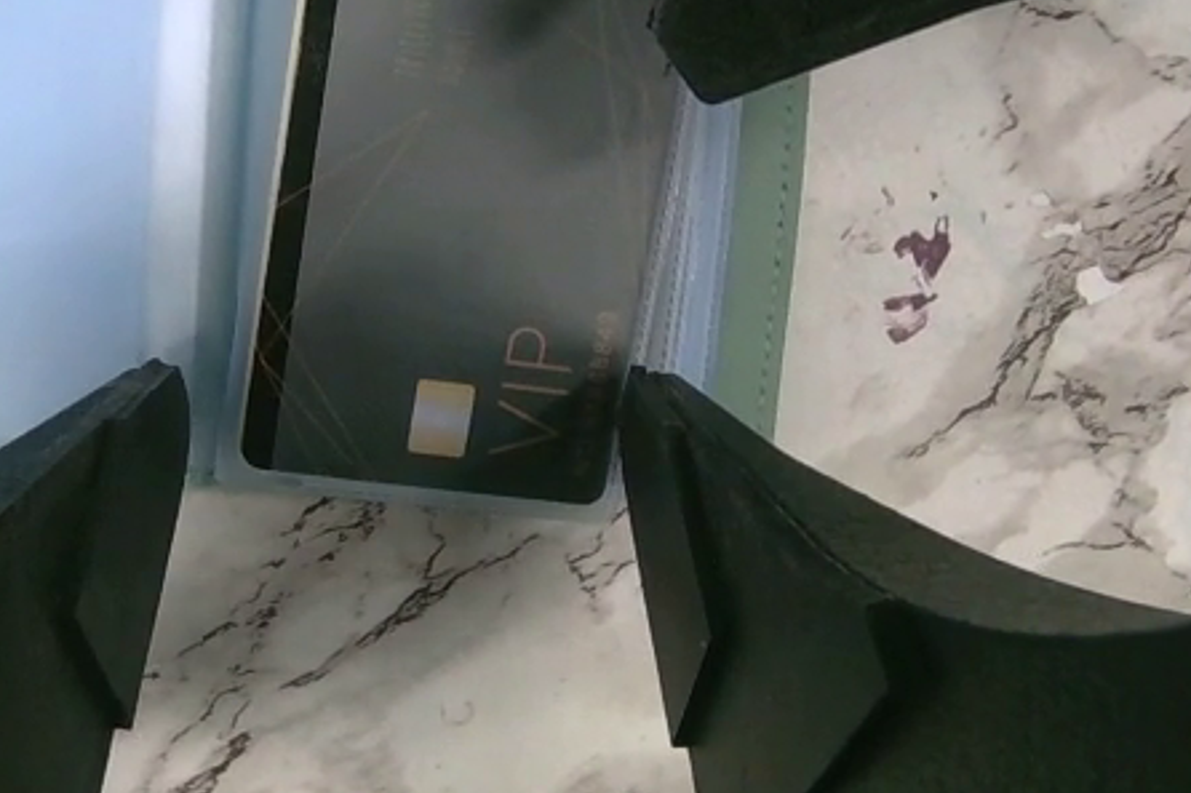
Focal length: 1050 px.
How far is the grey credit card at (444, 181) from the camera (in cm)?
14.8
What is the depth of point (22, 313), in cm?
15.5
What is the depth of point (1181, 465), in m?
0.191
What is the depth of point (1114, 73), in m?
0.176
